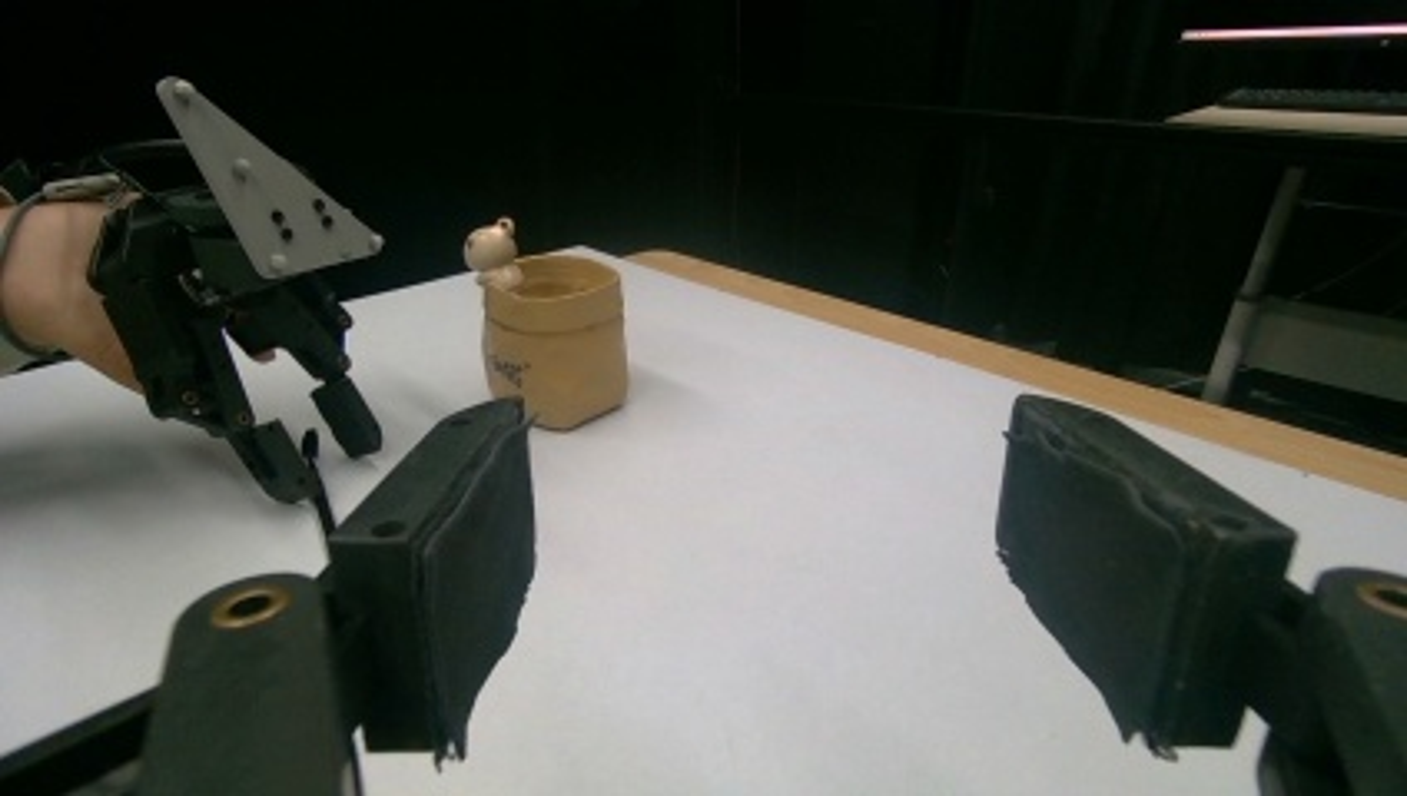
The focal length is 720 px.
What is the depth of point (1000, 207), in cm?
158.7
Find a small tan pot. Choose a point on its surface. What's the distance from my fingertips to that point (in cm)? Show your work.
Where the fingertips would meet: at (759, 439), depth: about 11.2 cm
Small tan pot: at (555, 323), depth: about 36.6 cm
Ahead = object depth - fingertip depth = 36.6 - 11.2 = 25.4 cm
Right of the fingertips: about -8.3 cm
Down from the fingertips: about -4.4 cm
Straight-line distance = sqrt(ahead^2 + right^2 + down^2) = sqrt(25.4^2 + (-8.3)^2 + (-4.4)^2) = 27.1 cm
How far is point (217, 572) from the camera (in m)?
0.290
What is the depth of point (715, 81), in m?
1.436
